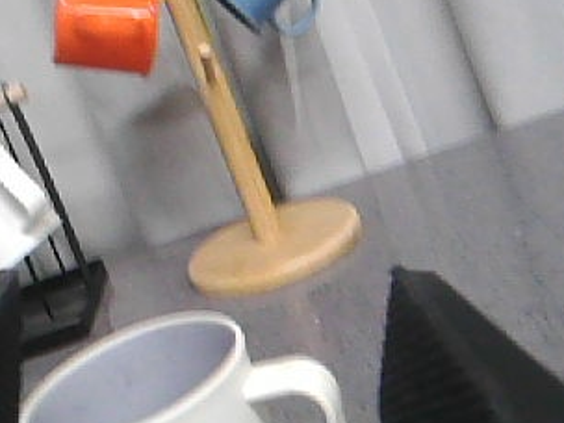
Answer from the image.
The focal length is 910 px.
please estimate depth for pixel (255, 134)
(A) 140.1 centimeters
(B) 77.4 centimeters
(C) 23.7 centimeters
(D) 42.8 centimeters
(B)

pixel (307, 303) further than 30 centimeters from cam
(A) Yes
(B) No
(A)

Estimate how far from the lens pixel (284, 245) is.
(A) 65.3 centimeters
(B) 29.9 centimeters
(A)

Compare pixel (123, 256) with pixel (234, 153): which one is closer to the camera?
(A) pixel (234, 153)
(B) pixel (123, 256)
(A)

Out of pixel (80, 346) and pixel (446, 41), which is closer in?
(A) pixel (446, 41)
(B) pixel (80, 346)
(B)

